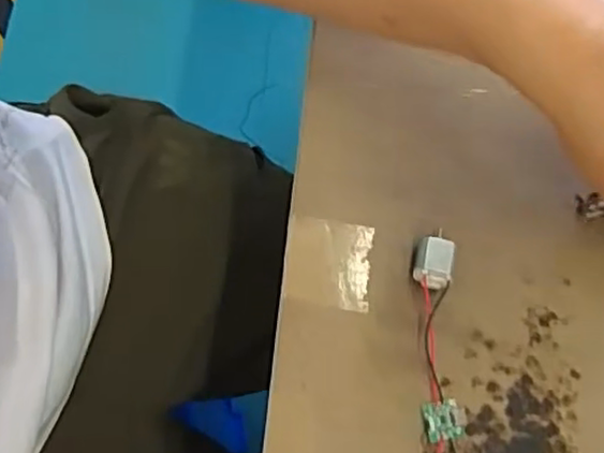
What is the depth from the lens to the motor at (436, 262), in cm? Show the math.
Edge pixels: (433, 235), (433, 290)
Actual span across the view ~ 2.8 cm
Span in the image = 290 - 235 = 55 px
Focal length ~ 710 px
Distance from the camera = focal length * actual span / span in the image = 710 * 2.8 / 55 = 36.1 cm
